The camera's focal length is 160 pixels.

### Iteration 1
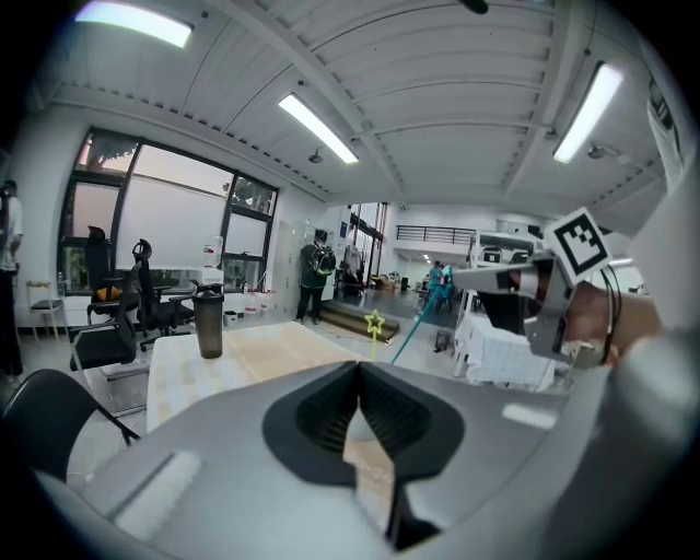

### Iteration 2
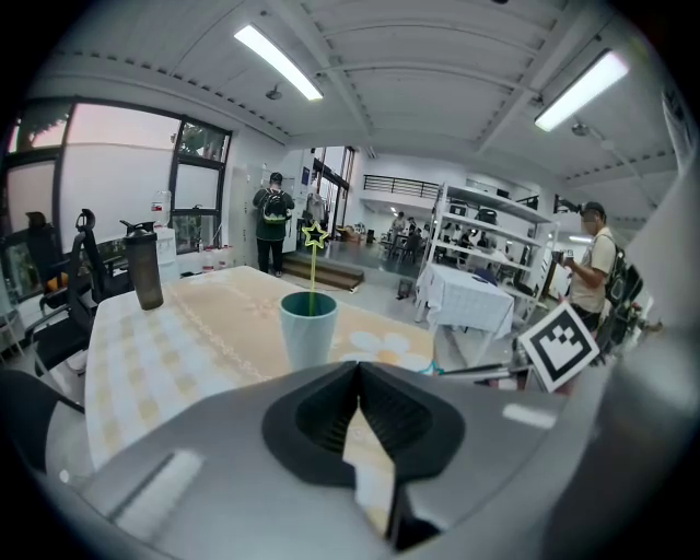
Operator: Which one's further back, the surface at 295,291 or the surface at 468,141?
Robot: The surface at 468,141.
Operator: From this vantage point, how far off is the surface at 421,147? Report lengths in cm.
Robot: 224cm.
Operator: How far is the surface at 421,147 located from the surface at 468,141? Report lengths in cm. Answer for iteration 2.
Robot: 84cm.
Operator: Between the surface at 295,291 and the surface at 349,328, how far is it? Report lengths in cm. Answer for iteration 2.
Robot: 24cm.
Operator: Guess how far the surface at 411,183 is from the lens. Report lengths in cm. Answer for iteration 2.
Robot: 483cm.
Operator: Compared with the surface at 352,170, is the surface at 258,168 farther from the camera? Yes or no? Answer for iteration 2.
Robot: No.
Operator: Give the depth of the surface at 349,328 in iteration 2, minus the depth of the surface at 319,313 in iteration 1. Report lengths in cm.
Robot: -265cm.
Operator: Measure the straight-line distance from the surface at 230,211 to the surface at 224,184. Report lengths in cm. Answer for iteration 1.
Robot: 48cm.
